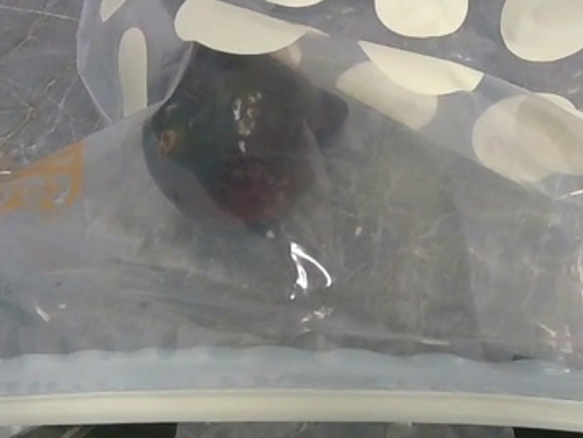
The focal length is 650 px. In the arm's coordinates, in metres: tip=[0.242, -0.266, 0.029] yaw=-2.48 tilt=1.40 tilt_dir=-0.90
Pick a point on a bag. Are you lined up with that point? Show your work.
Bag: pixel (557, 223)
Where the gripper would land, going straight down: (350, 396)
Gap right in the picture ~ 0.059 m
Gap up in the picture ~ 0.044 m
Picture right, in the arm's axes = (cos(yaw), sin(yaw)) = (cos(-2.48), sin(-2.48)) = (-0.789, -0.614)
Picture up, in the arm's axes = (-sin(yaw), cos(yaw)) = (0.614, -0.789)
Move = gap right * picture right + gap up * picture up = 0.059 * (-0.789, -0.614) + 0.044 * (0.614, -0.789) = (-0.020, -0.071) m
Goal = tip + move = (0.242, -0.266) + (-0.020, -0.071) = (0.222, -0.337) m
Length of the move = sqrt((-0.020)**2 + (-0.071)**2) = 0.074 m
Lined up (within 0.02 m)? 0.074 >= 0.02, so no
